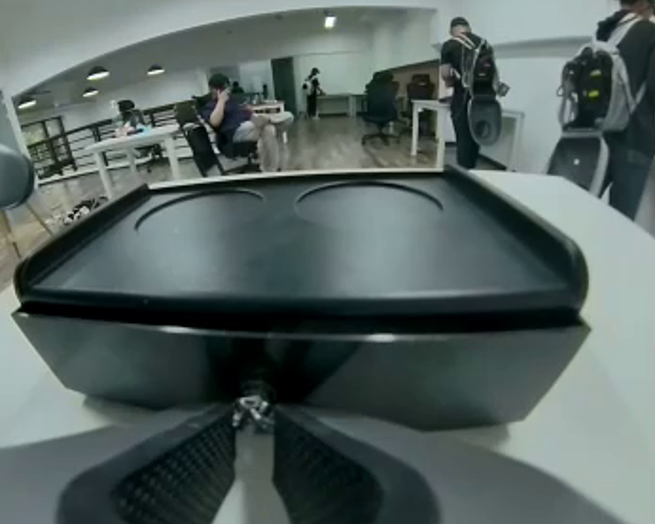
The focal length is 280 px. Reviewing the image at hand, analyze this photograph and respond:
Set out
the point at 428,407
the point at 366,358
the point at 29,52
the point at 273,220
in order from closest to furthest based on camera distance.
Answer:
the point at 366,358
the point at 428,407
the point at 273,220
the point at 29,52

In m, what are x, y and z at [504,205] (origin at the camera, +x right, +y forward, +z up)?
(0.088, 0.135, 0.027)

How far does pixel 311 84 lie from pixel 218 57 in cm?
167.0

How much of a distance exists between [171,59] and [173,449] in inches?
214.77

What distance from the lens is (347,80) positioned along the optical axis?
4.720 m

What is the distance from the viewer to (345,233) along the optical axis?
0.130m

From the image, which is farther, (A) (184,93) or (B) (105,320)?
(A) (184,93)

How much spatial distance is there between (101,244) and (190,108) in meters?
2.539

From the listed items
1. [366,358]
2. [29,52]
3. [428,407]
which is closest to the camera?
[366,358]

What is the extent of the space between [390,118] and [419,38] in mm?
1381

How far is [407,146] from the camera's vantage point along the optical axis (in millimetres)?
4111

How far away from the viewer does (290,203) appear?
0.530 feet

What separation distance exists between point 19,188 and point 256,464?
0.488 feet

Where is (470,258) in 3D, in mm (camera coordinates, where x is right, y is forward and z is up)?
(57, 113, 1)

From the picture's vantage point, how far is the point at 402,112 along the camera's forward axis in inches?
174.24

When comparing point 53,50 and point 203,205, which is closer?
point 203,205

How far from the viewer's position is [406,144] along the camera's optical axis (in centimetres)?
418.3

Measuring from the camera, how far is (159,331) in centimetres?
9.8

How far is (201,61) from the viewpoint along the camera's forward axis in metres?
3.830

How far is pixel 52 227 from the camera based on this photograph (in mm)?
1998

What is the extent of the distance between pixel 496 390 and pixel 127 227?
0.654ft

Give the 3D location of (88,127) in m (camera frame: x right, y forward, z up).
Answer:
(-4.022, 3.556, 2.415)

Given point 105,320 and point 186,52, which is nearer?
point 105,320
